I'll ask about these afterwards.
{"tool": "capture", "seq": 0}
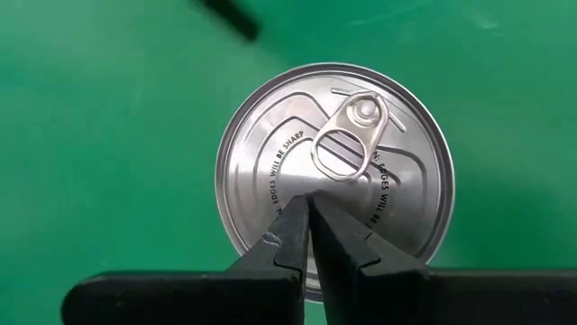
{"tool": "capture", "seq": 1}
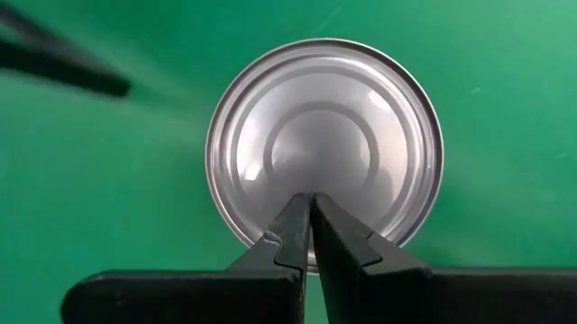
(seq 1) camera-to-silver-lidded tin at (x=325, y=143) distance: 5 in
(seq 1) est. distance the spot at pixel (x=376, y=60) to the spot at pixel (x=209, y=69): 3 in
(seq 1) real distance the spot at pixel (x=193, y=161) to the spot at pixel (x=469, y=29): 5 in
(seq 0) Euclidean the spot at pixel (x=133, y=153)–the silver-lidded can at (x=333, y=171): 4 in
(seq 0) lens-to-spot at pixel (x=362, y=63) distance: 4 in
